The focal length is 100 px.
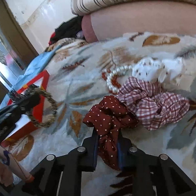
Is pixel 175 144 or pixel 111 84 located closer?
pixel 175 144

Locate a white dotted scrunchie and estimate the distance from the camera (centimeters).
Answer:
(157, 68), 10.6 centimeters

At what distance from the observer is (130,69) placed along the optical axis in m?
0.198

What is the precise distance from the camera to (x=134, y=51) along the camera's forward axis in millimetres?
250

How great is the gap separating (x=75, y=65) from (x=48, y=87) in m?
0.120

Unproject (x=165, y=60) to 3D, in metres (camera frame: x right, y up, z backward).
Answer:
(0.087, 0.051, -0.106)

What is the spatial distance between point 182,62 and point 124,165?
13.8 centimetres

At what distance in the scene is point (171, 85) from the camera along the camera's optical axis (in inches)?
4.57

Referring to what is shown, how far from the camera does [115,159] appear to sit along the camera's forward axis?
83 mm

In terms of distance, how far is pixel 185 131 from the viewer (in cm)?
9.0

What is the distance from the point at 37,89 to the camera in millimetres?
150

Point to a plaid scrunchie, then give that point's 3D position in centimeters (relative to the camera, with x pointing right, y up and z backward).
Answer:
(150,102), at (5.8, -0.4, -10.1)

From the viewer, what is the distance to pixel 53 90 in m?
0.283

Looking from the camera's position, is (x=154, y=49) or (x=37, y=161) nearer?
(x=37, y=161)

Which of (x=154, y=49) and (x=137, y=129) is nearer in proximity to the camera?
(x=137, y=129)

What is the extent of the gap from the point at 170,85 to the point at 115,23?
1.491ft

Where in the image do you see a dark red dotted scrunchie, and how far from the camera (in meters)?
(107, 116), 0.109 meters

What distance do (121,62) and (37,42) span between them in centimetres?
132.3

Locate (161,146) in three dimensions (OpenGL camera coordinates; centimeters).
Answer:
(7.6, -5.8, -9.5)

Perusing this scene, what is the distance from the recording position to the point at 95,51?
0.358 m
